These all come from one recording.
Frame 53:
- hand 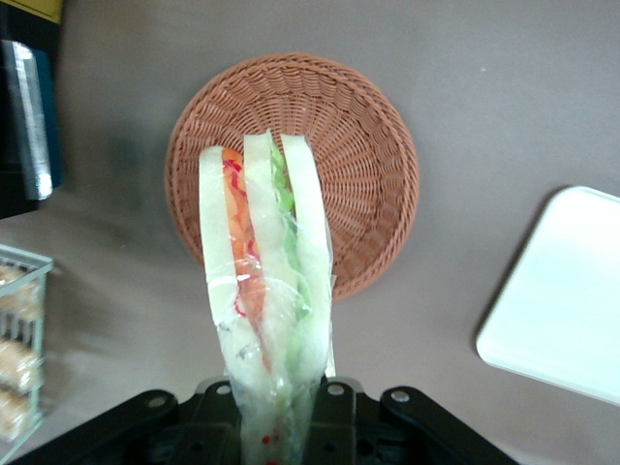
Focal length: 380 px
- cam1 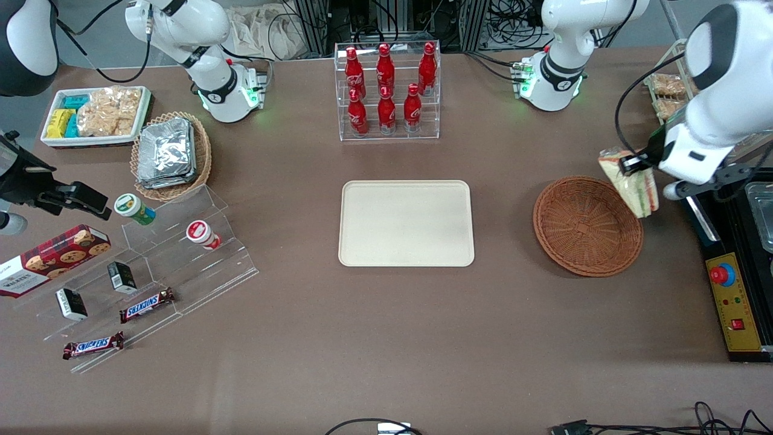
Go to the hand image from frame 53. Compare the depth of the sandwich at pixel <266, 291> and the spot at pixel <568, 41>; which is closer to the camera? the sandwich at pixel <266, 291>
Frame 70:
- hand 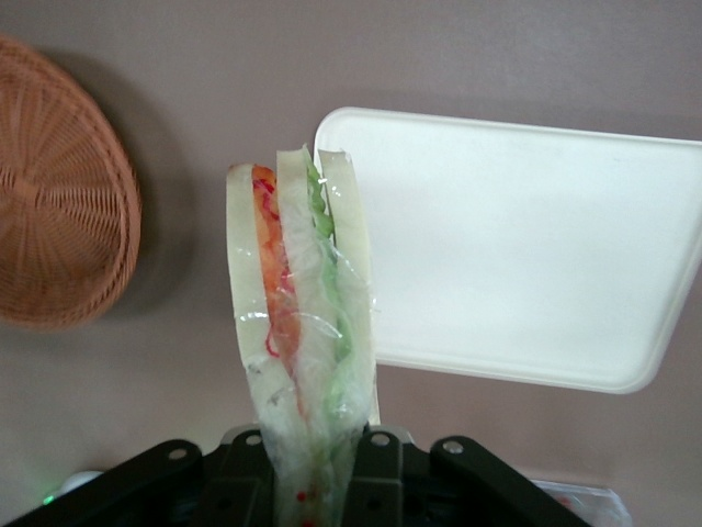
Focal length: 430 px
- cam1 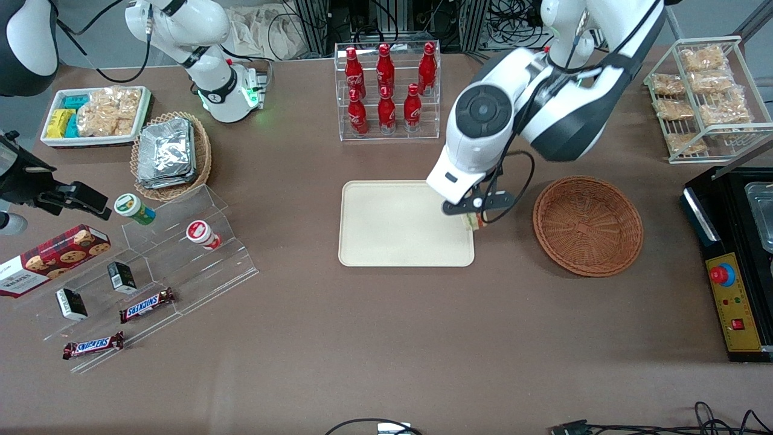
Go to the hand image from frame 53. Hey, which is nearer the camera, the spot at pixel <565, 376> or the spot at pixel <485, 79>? the spot at pixel <485, 79>
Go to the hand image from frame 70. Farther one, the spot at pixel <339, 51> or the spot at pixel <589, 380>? the spot at pixel <589, 380>
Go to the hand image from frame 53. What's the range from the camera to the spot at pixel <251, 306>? ~12 cm
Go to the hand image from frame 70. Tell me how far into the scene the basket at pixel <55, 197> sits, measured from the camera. ~45 cm
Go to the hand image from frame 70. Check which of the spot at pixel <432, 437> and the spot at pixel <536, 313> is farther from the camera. the spot at pixel <432, 437>
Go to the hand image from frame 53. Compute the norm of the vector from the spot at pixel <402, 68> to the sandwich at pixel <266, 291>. ~40 cm
